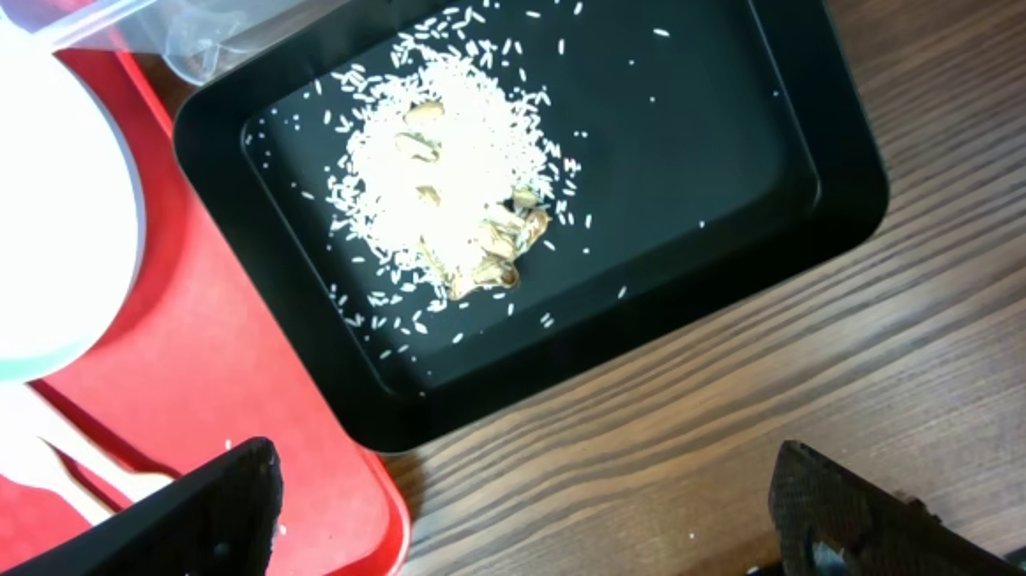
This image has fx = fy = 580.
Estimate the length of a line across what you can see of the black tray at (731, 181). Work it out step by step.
Real size ≈ 27.0 cm
Opposite edges: (253, 279), (826, 17)
Apparent size = √((826 - 253)² + (279 - 17)²) = 630 px
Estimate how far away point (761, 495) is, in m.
0.318
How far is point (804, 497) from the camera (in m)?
0.084
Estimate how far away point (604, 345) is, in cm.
27.4
